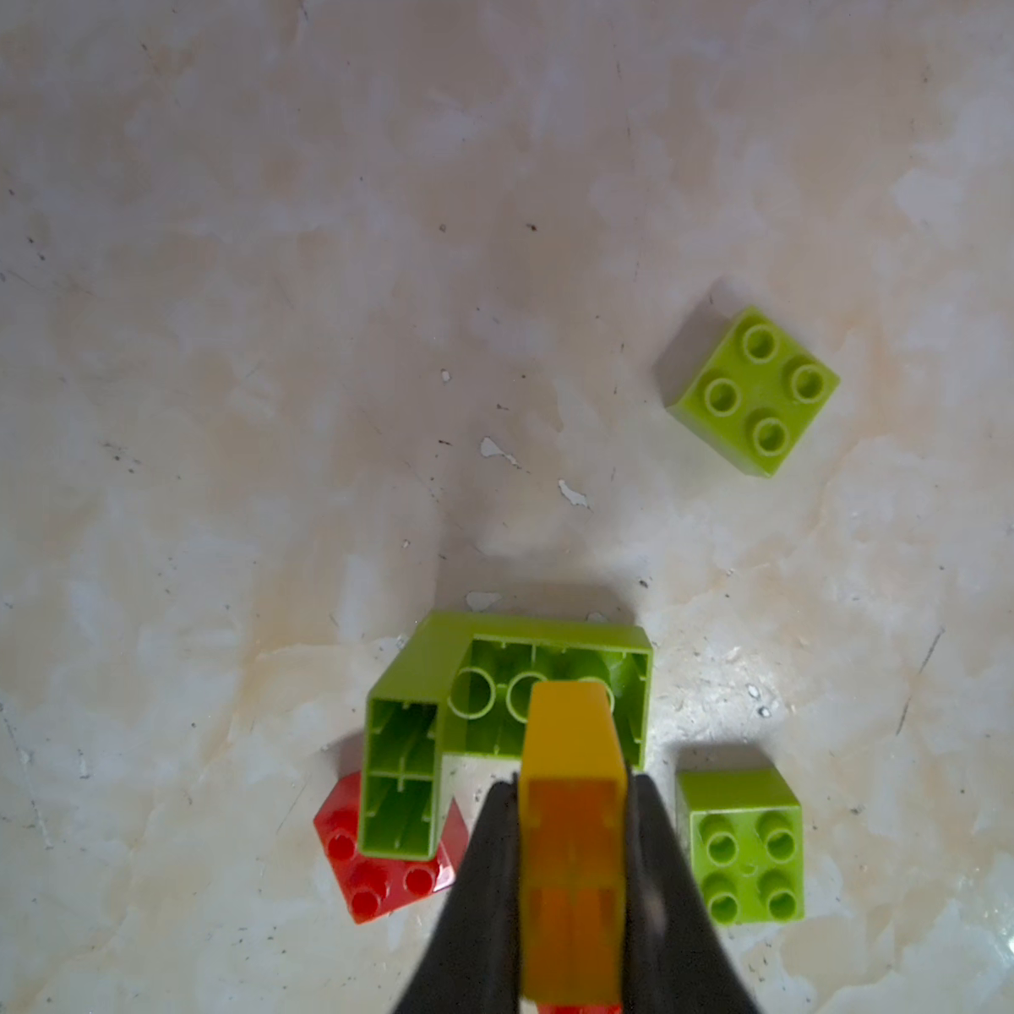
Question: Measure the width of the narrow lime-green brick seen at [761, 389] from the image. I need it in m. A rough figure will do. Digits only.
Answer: 0.03

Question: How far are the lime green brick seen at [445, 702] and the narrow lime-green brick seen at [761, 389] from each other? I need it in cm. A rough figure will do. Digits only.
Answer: 11

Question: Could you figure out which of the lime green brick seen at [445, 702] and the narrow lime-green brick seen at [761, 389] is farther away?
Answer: narrow lime-green brick

